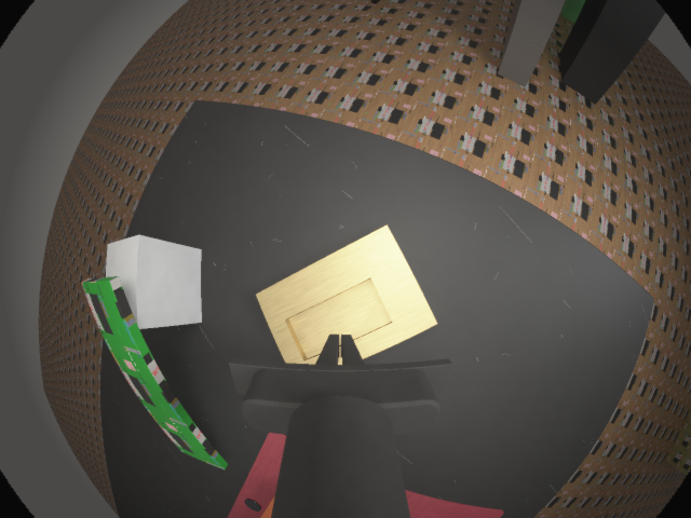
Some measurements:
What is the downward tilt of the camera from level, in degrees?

About 77 deg

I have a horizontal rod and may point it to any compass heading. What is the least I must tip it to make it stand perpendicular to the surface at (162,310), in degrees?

About 0 deg

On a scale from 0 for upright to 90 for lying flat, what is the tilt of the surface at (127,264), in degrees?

About 90 deg

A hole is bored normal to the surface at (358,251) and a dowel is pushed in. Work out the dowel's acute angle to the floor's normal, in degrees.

About 0 deg

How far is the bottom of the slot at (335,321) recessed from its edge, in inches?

About 0.3 in

